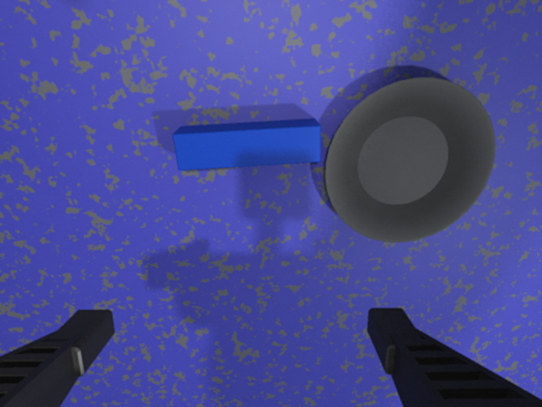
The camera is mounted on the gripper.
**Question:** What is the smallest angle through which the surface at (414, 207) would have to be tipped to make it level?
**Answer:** 27 deg

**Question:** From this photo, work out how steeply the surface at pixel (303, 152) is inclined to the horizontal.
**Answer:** 0 deg

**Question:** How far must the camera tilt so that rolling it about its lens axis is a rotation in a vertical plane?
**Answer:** 67 deg

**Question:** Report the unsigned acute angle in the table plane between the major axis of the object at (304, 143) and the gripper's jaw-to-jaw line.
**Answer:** 3 deg

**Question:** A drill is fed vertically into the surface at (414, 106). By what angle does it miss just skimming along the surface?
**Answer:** 62 deg

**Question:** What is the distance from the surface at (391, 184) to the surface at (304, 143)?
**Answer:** 0.11 metres

